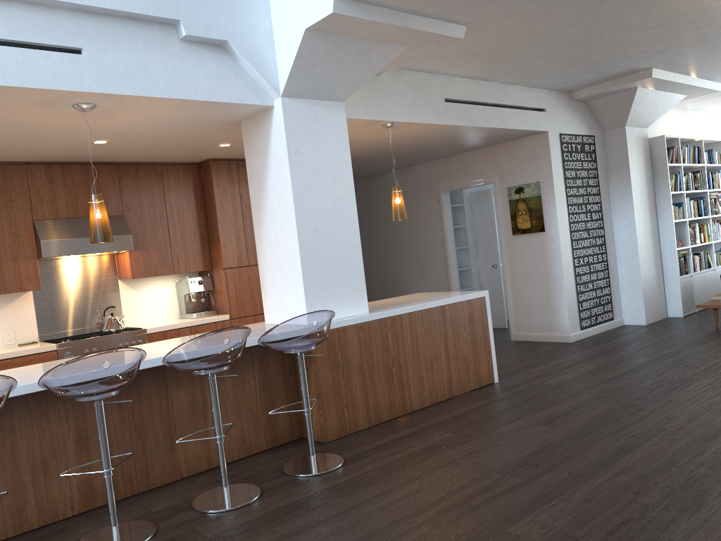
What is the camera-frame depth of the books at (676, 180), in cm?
854.3
